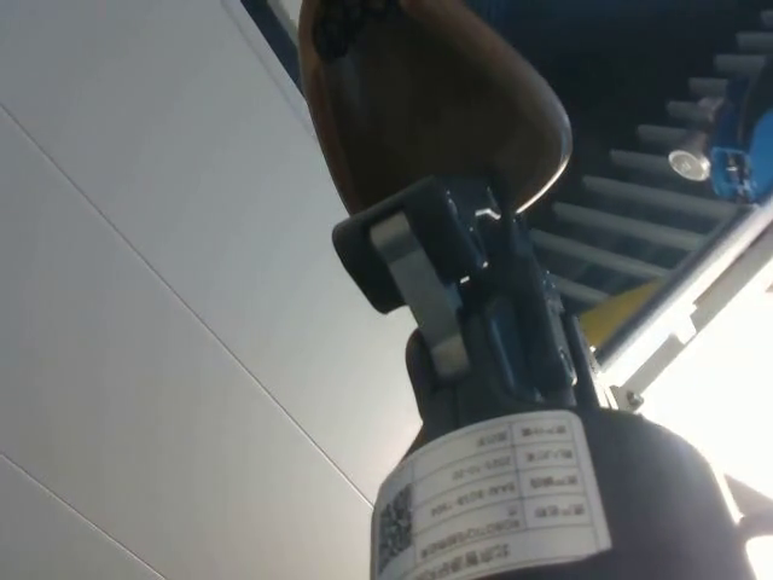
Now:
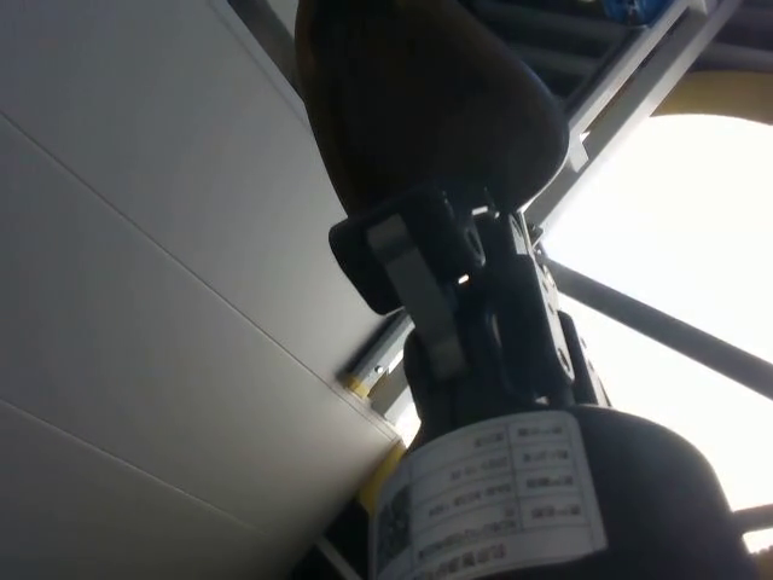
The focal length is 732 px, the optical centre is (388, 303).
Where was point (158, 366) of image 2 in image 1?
[238, 501]
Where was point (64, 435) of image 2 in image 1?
[137, 562]
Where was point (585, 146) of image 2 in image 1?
[691, 319]
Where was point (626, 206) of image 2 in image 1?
[736, 383]
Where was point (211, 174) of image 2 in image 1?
[313, 315]
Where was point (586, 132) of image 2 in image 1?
[693, 304]
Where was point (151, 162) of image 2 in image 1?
[259, 299]
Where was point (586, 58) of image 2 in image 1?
[693, 234]
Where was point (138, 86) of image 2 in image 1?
[257, 230]
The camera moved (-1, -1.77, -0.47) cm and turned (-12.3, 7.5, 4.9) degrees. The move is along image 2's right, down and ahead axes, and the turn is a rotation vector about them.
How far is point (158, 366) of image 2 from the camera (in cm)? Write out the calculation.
Match in image 1: (238, 501)
Lens distortion: small
Corrected for the turn = (238, 501) rotated by (12.3, -7.5, -4.9) degrees = (153, 359)
Shift in y = 359 - 366 = -7 px, too small to triangulate
Estimated depth ≈ 153.9 cm
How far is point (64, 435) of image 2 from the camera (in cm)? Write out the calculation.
Match in image 1: (137, 562)
Lens distortion: small
Corrected for the turn = (137, 562) rotated by (12.3, -7.5, -4.9) degrees = (58, 428)
Shift in y = 428 - 435 = -7 px, too small to triangulate
Estimated depth ≈ 147.5 cm
